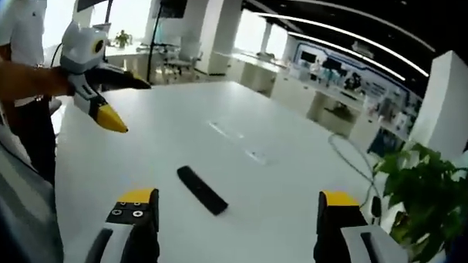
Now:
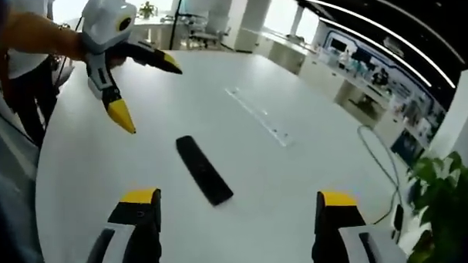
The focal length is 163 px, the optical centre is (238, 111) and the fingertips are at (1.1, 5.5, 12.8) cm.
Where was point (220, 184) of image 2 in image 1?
[215, 198]
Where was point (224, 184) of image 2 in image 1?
[218, 197]
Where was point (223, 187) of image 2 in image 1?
[218, 200]
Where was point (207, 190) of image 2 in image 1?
[207, 204]
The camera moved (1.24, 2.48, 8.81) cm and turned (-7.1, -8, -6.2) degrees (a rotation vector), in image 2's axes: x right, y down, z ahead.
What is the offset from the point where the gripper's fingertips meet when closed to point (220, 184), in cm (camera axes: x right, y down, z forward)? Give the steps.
In image 1: (215, 198)
Lens distortion: too large to triangulate
Depth by eye ~ 24.8 cm
Right of the camera ~ -2.9 cm
Down from the camera ~ 11.9 cm
From the fingertips = (right, down, depth) - fingertips = (-2.9, 11.9, 24.8) - (1.1, 5.5, 12.8) = (-4.0, 6.4, 12.0) cm
Between the fingers? no
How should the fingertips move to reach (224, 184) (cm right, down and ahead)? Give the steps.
In image 1: (218, 197)
Lens distortion: too large to triangulate
Depth by eye ~ 25.2 cm
Right of the camera ~ -2.3 cm
Down from the camera ~ 12.0 cm
From the fingertips = (right, down, depth) - fingertips = (-2.3, 12.0, 25.2) - (1.1, 5.5, 12.8) = (-3.4, 6.5, 12.4) cm
Between the fingers? no
